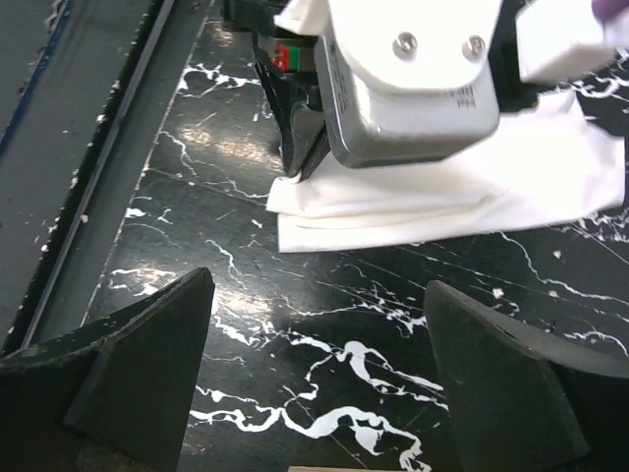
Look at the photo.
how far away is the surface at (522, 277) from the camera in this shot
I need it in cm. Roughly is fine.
Somewhere near 25 cm.
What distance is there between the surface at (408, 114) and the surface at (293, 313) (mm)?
Looks like 182 mm.
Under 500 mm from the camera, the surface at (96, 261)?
yes
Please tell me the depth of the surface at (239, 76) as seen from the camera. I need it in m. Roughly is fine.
The surface at (239, 76) sits about 0.28 m away.
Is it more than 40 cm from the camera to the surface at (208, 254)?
no
